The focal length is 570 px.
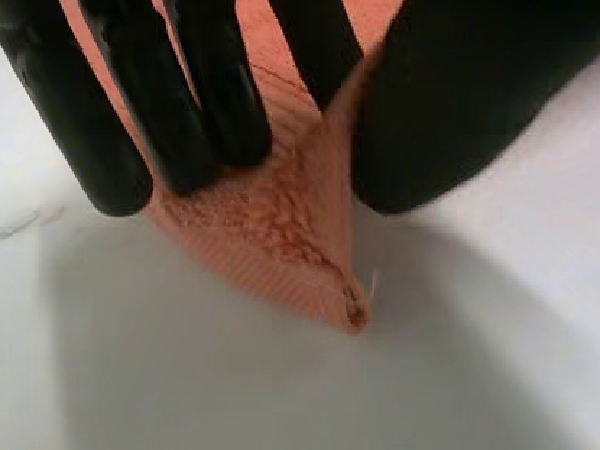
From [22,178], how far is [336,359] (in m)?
0.143

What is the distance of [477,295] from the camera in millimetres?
113

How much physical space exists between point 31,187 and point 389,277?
13.2 cm

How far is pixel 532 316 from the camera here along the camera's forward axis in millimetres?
107

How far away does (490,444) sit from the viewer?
0.305 feet

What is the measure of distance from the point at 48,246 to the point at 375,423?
0.108m

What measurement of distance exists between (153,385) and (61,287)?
1.85 inches

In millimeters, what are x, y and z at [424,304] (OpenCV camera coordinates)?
(24, 16, 114)

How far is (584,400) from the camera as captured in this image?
0.315ft

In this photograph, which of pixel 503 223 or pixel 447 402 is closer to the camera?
pixel 447 402

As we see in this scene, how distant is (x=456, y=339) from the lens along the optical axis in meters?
0.107

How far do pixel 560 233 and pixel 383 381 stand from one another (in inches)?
1.98

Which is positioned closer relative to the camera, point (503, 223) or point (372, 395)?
point (372, 395)

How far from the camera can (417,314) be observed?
11.2cm

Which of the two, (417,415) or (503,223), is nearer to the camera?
(417,415)

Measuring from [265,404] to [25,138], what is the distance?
17.1cm

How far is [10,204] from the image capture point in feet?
0.603

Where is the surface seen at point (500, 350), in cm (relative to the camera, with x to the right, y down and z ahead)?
(3.6, 2.3, 10.4)

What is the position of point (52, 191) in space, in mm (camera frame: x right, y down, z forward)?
(-81, -11, 183)

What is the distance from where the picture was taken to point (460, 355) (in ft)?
0.342

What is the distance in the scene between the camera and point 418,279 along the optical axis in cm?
11.9
